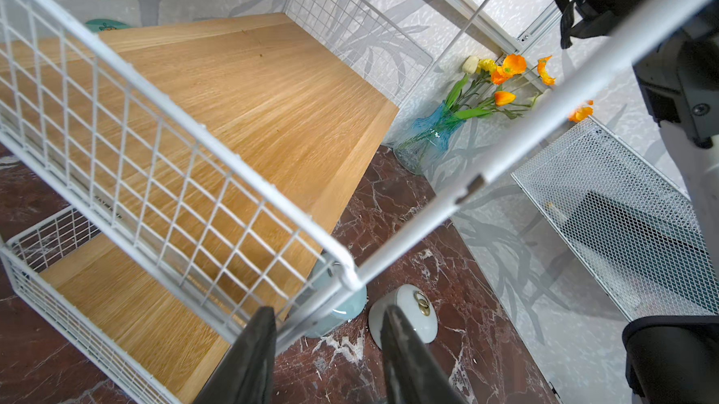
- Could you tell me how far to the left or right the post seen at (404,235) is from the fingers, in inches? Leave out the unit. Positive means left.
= -0.7
